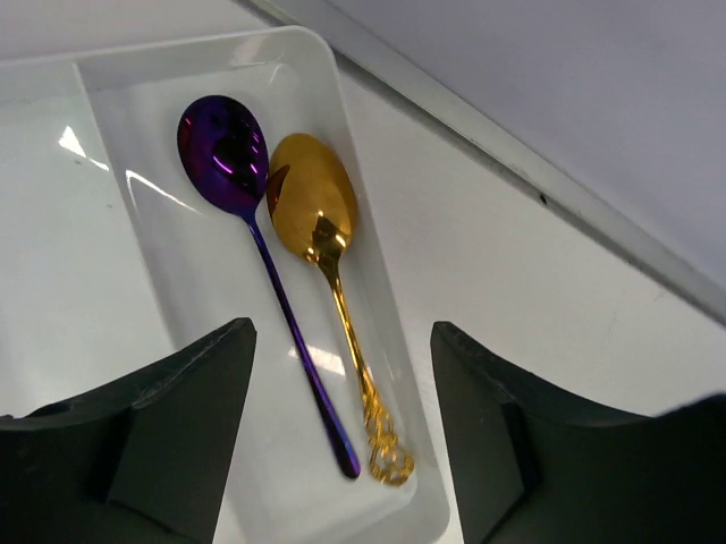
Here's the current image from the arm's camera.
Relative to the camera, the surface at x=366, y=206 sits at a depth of 230 mm.
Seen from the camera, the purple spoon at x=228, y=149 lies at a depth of 197 mm.
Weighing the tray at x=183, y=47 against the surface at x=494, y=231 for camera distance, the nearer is the tray at x=183, y=47.
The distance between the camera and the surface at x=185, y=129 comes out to 194 mm.
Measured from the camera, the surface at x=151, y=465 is 78 mm away.
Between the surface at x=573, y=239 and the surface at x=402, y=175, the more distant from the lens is the surface at x=573, y=239.
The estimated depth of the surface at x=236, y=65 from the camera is 209 mm.
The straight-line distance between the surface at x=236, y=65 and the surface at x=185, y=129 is 43 mm.
